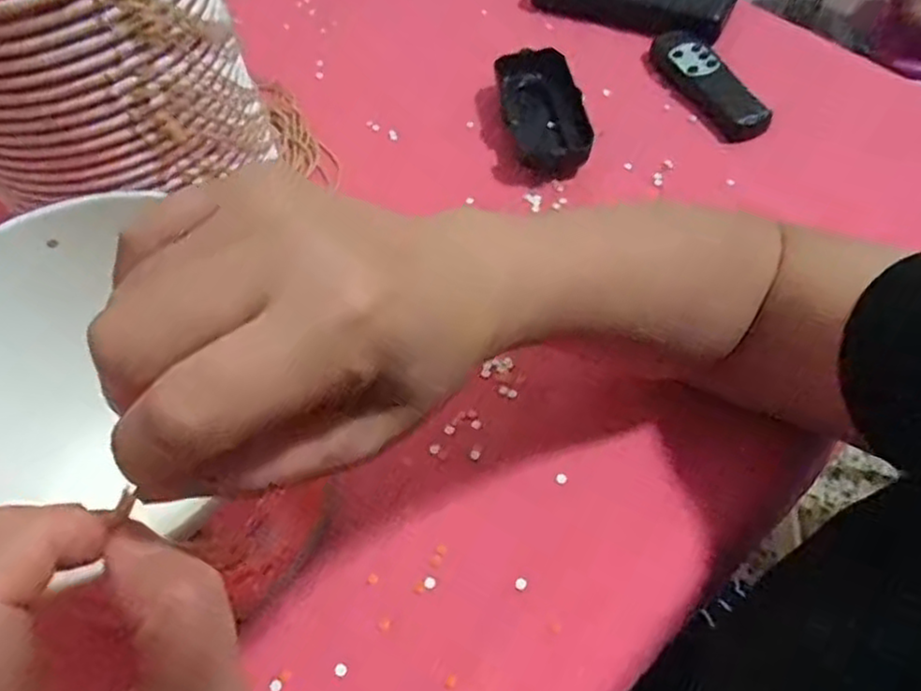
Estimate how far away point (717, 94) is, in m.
0.50
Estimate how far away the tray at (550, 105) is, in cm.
48.7
